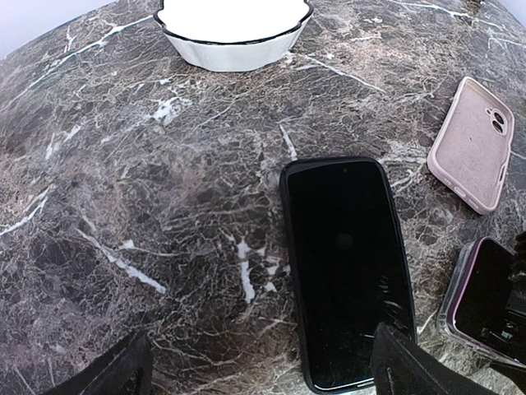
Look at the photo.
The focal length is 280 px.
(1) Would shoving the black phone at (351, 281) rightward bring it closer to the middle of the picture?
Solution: No
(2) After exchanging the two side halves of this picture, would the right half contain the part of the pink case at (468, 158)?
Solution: No
